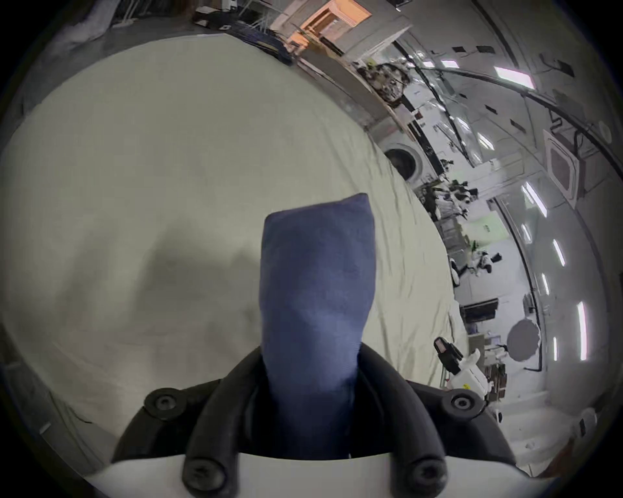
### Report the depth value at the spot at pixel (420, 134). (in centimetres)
109.6 centimetres

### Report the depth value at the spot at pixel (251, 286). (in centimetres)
20.0 centimetres

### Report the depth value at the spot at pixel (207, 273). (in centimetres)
16.9 centimetres

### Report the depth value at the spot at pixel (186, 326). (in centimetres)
13.9 centimetres

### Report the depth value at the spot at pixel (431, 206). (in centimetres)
388.1 centimetres

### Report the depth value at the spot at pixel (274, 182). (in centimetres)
26.4 centimetres

